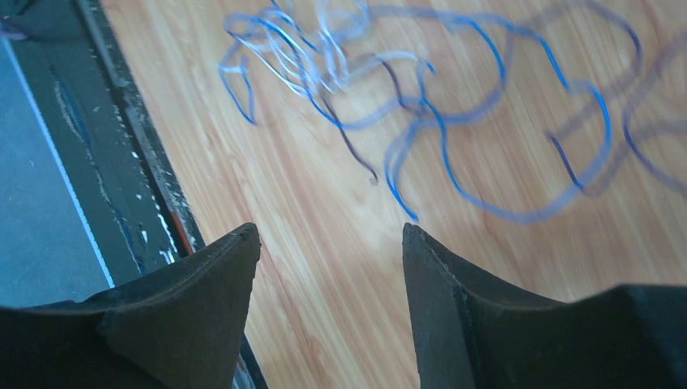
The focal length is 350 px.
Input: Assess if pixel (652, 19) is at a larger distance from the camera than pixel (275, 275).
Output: No.
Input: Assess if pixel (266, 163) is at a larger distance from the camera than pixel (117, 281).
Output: No.
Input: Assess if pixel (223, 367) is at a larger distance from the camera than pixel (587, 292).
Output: No.
